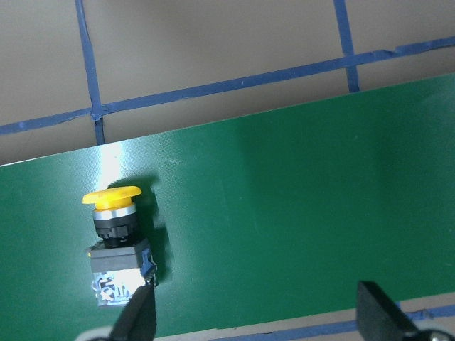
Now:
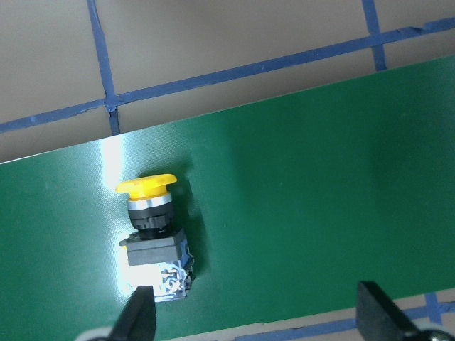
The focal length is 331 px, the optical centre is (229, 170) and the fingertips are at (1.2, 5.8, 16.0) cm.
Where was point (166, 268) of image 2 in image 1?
[127, 275]
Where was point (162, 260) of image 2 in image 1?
[123, 267]
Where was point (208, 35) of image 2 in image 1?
[193, 50]
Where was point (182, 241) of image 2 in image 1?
[144, 250]
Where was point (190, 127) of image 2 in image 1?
[161, 142]
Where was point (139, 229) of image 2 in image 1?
[103, 237]
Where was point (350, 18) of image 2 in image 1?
[326, 39]
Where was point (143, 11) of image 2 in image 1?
[131, 24]
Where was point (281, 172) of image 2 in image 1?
[244, 187]
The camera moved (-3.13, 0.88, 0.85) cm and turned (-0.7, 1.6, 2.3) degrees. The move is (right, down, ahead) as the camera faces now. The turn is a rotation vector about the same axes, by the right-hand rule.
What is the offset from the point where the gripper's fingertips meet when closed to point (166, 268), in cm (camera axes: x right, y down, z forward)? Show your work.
In image 1: (127, 275)
Lens distortion: small
Without the rotation = (127, 275) rotated by (0.7, -1.6, -2.3) degrees = (121, 276)
Shift in x = 121 - 166 = -45 px
Pixels from centre = 121 - 229 = -108 px
Depth = (focal length * move right - pixels from centre * move ahead) / shift = (331 * (-3.13) - (-108) * 0.85) / (-45) = (-1036.03 - (-91.8)) / (-45) = -944.23 / (-45) = 21.0 cm
Right of the camera = (x - centre x) * depth / focal length = (166 - 229) * 21.0 / 331 = -4.0 cm
Down from the camera = (y - centre y) * depth / focal length = (268 - 170) * 21.0 / 331 = 6.2 cm
From the fingertips = (right, down, depth) - fingertips = (-4.0, 6.2, 21.0) - (1.2, 5.8, 16.0) = (-5.2, 0.4, 5.0) cm
Between the fingers? no
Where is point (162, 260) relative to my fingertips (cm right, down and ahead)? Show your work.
In image 1: (123, 267)
Lens distortion: small
Without the rotation = (123, 267) rotated by (0.7, -1.6, -2.3) degrees = (117, 268)
Shift in x = 117 - 162 = -45 px
Pixels from centre = 117 - 229 = -112 px
Depth = (focal length * move right - pixels from centre * move ahead) / shift = (331 * (-3.13) - (-112) * 0.85) / (-45) = (-1036.03 - (-95.2)) / (-45) = -940.83 / (-45) = 20.9 cm
Right of the camera = (x - centre x) * depth / focal length = (162 - 229) * 20.9 / 331 = -4.2 cm
Down from the camera = (y - centre y) * depth / focal length = (260 - 170) * 20.9 / 331 = 5.7 cm
From the fingertips = (right, down, depth) - fingertips = (-4.2, 5.7, 20.9) - (1.2, 5.8, 16.0) = (-5.4, -0.1, 4.9) cm
Between the fingers? no
